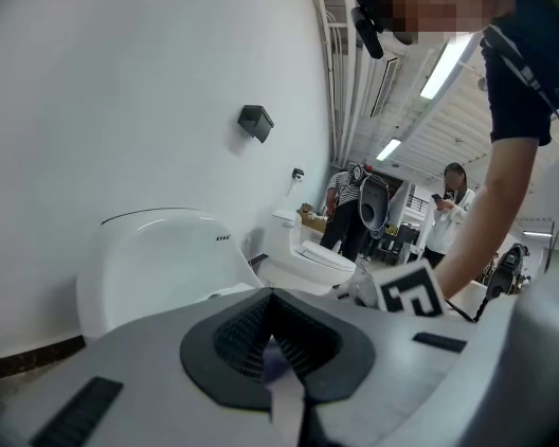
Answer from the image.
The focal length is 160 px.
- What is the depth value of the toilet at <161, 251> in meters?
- About 0.239 m.
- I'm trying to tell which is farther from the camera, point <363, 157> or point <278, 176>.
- Point <363, 157>.
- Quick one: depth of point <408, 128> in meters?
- About 2.285 m.
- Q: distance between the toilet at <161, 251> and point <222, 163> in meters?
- About 0.572 m.
